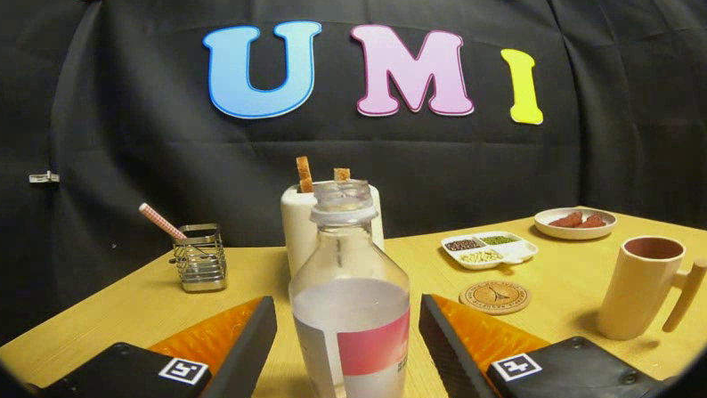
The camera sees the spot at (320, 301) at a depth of 4.9 in.
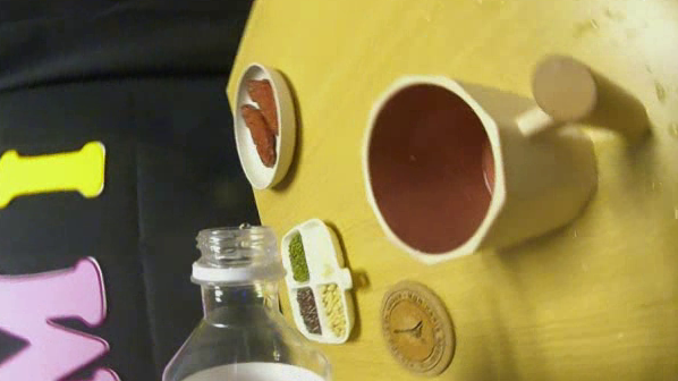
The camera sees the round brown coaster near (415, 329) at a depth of 13.1 in.
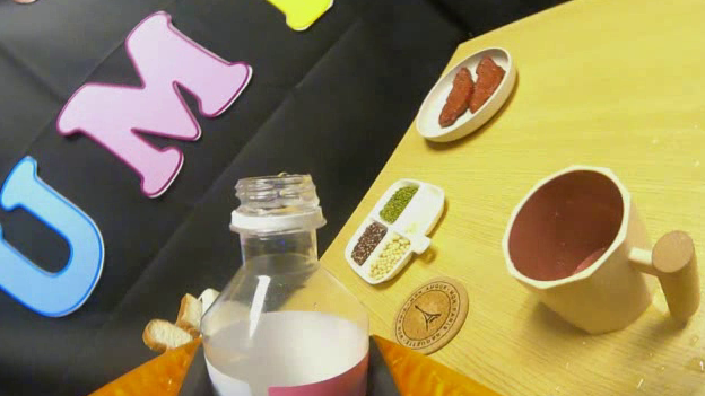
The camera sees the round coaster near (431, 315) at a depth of 14.8 in.
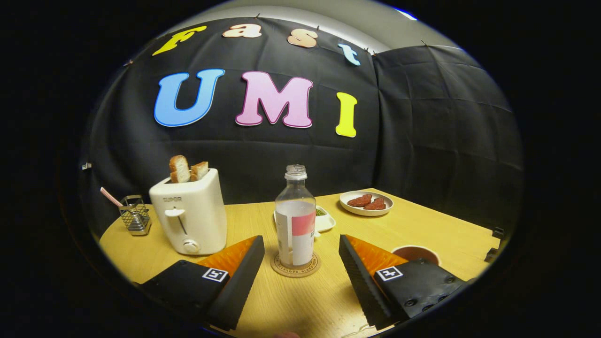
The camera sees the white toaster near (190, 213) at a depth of 7.6 in.
